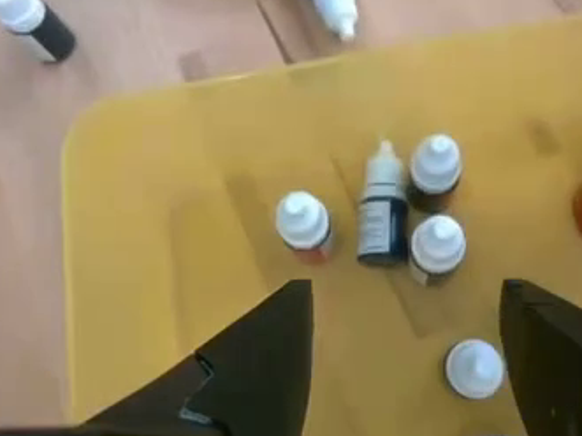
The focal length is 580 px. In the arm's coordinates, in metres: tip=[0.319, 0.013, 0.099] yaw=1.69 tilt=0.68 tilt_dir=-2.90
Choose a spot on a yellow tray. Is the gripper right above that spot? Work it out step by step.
Yellow tray: at (157, 164)
Where the gripper would land: (420, 353)
Error right in the image ≈ -0.097 m
Error up in the image ≈ 0.067 m
Image right, in the arm's axes = (cos(yaw), sin(yaw)) = (cos(1.69), sin(1.69)) = (-0.119, 0.993)
Image up, in the arm's axes = (-sin(yaw), cos(yaw)) = (-0.993, -0.119)
Move = error right × image right + error up × image up = -0.097 × (-0.119, 0.993) + 0.067 × (-0.993, -0.119) = (-0.055, -0.104) m
New position = tip + move = (0.319, 0.013) + (-0.055, -0.104) = (0.264, -0.091) m
Length of the move = √((-0.055)² + (-0.104)²) = 0.118 m
Lined up (within 0.02 m)? 0.118 ≥ 0.02, so no
